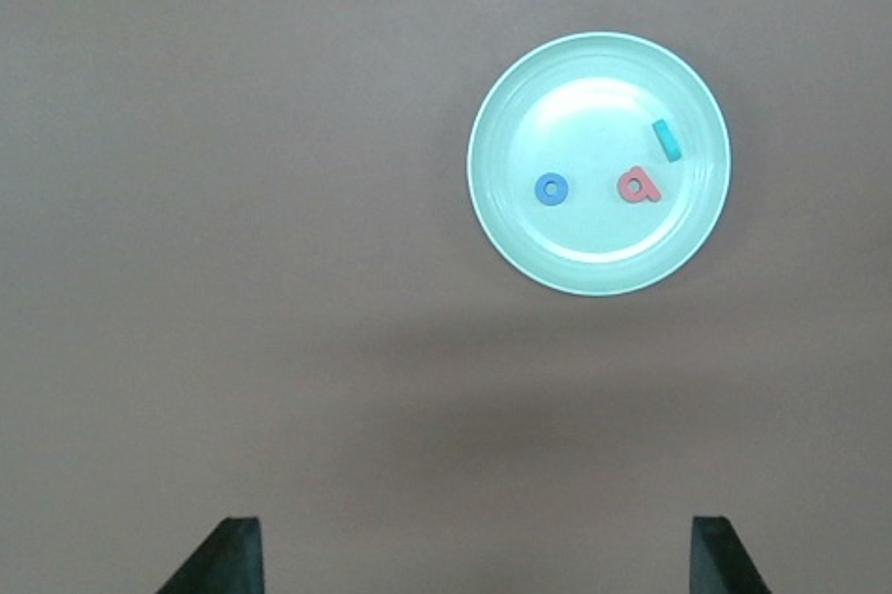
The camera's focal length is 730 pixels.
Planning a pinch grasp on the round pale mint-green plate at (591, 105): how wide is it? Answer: 0.196 m
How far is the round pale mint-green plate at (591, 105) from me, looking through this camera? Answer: 0.558 m
